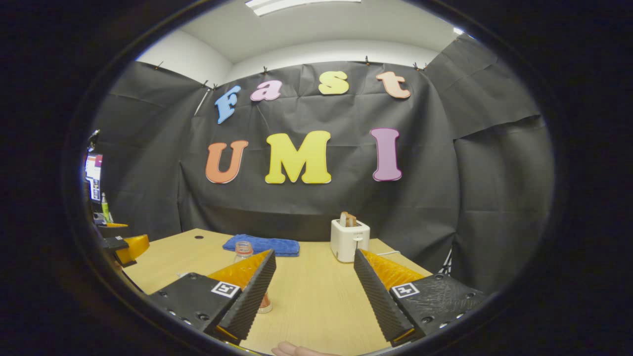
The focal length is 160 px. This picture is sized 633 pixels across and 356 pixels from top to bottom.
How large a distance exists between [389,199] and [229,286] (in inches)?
28.35

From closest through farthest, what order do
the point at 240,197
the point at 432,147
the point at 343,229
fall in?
the point at 343,229 → the point at 432,147 → the point at 240,197

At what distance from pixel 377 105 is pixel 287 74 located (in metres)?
0.68

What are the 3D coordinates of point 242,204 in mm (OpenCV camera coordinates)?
(-401, 135, 775)

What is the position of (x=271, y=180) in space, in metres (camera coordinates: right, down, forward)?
(-0.228, -0.013, 0.772)

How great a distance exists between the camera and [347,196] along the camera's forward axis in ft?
2.32

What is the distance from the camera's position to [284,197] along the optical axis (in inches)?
29.57

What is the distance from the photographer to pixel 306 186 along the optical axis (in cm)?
74.0

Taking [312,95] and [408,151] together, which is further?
[312,95]

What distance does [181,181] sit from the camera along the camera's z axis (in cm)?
82.7

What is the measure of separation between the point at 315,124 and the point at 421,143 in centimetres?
54.3

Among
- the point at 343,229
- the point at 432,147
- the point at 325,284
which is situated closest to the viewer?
the point at 325,284

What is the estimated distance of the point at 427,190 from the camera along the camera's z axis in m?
0.62

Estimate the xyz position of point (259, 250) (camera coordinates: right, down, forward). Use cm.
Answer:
(-23.5, 31.1, 56.3)

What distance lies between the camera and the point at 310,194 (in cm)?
73.3

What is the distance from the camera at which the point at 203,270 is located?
0.34 metres

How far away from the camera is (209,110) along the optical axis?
94.8cm

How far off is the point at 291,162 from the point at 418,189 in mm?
626

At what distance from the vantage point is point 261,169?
0.79 metres

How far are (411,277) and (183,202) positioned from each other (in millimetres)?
1245

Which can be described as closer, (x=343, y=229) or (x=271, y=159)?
(x=343, y=229)

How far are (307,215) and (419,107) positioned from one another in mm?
865

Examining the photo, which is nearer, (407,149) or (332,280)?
(332,280)
